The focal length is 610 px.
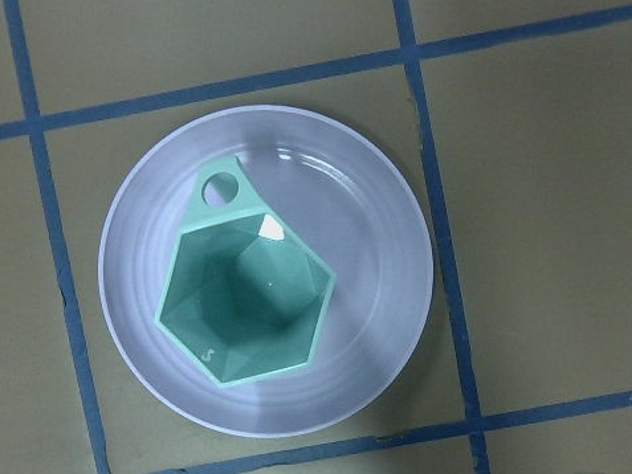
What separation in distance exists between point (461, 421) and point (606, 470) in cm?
9.9

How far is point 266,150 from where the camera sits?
15.09 inches

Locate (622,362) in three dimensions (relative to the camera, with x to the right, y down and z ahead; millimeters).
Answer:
(196, 80, 385)

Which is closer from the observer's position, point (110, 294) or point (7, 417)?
point (110, 294)

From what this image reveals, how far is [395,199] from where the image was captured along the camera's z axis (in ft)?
1.214

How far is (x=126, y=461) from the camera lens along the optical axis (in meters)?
0.400

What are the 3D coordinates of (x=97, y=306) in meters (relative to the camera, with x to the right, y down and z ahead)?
(-0.142, 0.045, 0.401)

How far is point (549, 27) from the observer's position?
38.7 cm

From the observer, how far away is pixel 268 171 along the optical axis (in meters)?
0.387

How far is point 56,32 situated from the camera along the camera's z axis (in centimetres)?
40.0

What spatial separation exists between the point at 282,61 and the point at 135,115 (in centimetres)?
10.0

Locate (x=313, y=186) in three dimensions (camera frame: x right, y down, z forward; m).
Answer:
(-0.002, -0.032, 0.386)

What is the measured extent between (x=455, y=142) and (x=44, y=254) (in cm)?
27.3

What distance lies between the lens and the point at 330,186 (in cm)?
38.4

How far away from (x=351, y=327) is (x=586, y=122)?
19.6 centimetres

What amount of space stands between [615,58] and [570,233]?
0.112 m

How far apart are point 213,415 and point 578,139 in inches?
11.23

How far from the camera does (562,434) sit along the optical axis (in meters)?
0.386

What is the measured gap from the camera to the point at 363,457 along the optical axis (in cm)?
39.2
